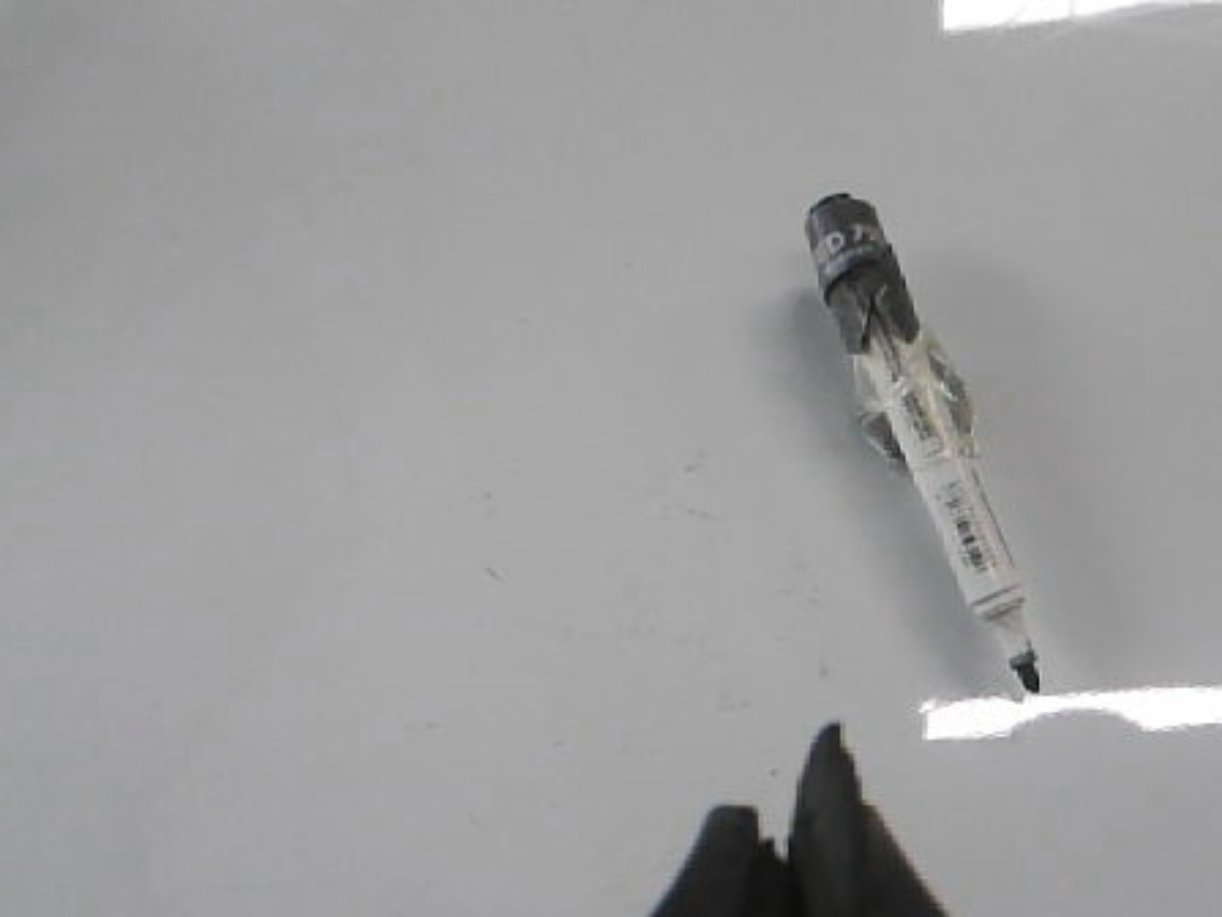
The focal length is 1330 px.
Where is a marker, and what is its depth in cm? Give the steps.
Position in the image: (915, 402)
Opposite edges: (813, 209), (1033, 648)
Apparent size = √((1033 − 813)² + (648 − 209)²) = 491 px
True size ≈ 12.6 cm
Distance from the camera = focal length × true size / apparent size = 1330 × 12.6 / 491 = 34.1 cm
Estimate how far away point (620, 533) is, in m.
0.360
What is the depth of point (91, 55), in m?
0.383
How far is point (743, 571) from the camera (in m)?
0.357
